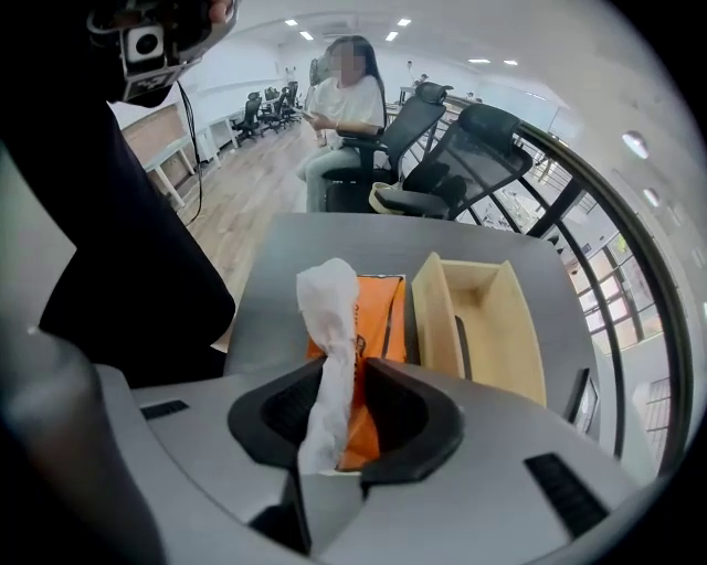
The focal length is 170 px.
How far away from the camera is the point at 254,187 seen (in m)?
1.690

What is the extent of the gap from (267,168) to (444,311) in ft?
8.856

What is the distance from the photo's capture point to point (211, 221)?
1388mm

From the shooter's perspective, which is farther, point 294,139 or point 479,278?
point 294,139

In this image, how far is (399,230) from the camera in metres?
0.300

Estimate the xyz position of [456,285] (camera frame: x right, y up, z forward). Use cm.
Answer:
(15.1, -0.9, 21.7)

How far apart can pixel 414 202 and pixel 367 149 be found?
0.568 metres

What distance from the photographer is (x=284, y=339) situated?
0.200 m

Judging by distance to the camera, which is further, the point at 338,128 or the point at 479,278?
the point at 338,128

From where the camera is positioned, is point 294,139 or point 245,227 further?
point 294,139

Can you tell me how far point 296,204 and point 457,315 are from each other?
1.698 meters

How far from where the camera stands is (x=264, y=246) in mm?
273

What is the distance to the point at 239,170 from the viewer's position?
1.921m

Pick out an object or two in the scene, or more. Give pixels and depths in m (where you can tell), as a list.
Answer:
- orange tissue pack (381,315)
- grey table (298,248): 0.272 m
- crumpled white tissue (329,304)
- seated person (337,105)
- open wooden holder (432,320): 0.167 m

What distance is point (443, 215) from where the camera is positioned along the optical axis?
0.460m

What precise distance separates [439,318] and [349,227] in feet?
0.712

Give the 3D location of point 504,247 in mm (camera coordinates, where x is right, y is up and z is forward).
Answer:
(345, 71, 298)

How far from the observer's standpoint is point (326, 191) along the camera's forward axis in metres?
0.867
